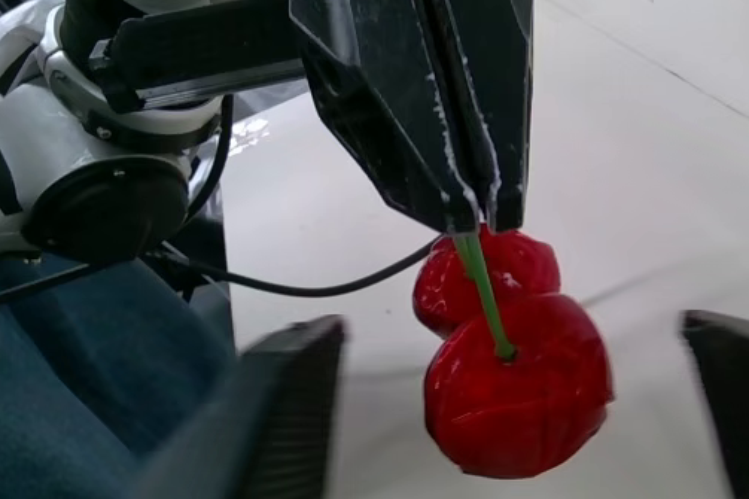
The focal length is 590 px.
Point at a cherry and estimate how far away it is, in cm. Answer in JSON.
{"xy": [514, 417], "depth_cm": 9.0}
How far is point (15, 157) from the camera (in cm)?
24.6
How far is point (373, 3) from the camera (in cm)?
7.6
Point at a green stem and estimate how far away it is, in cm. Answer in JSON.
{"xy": [504, 343], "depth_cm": 9.2}
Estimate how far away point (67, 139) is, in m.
0.24
